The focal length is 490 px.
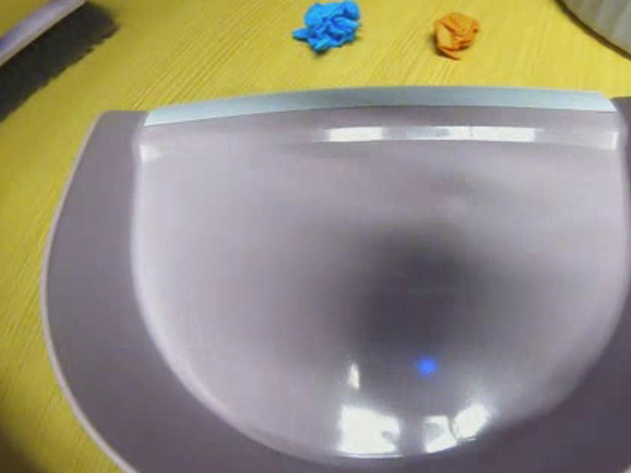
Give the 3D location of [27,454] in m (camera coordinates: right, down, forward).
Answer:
(-0.158, 0.122, 0.193)

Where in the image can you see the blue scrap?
[328,24]

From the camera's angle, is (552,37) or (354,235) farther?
(552,37)

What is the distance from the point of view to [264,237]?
0.562 ft

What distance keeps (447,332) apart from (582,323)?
4.7 centimetres

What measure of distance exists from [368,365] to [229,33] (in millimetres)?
283

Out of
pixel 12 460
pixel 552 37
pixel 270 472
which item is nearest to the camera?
pixel 270 472

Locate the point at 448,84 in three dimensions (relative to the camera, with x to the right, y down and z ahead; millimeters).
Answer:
(78, -107, 269)

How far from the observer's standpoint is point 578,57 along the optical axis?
0.893 ft

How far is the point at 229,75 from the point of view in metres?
0.293

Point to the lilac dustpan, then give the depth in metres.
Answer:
(383, 280), 0.160 metres

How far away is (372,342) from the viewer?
0.153 metres

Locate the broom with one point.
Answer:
[3, 64]

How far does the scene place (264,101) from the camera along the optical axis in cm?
17.6

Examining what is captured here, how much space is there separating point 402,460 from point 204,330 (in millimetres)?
84

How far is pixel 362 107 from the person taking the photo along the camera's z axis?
0.548 ft

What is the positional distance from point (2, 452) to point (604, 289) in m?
0.303

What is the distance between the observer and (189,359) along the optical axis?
158mm

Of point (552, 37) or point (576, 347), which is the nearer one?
point (576, 347)

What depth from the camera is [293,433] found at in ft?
0.476
